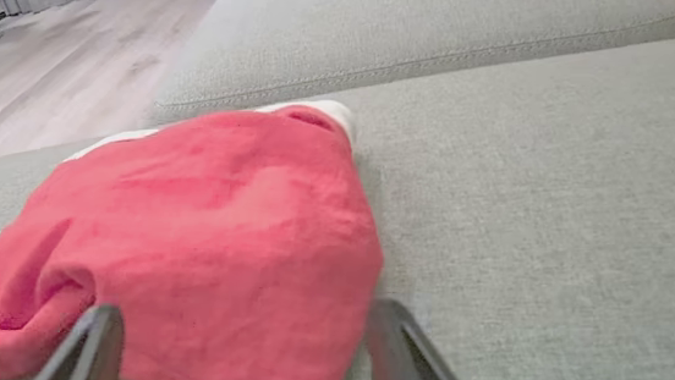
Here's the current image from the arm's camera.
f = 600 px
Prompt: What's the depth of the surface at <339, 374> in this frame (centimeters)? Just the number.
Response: 17.7

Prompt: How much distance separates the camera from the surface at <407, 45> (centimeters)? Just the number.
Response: 61.0

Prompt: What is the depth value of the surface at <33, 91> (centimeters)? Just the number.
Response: 209.8

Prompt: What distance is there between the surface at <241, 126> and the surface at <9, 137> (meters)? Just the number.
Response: 1.754

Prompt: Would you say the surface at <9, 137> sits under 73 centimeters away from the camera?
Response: No.

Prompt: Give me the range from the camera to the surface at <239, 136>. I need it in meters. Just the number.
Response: 0.235

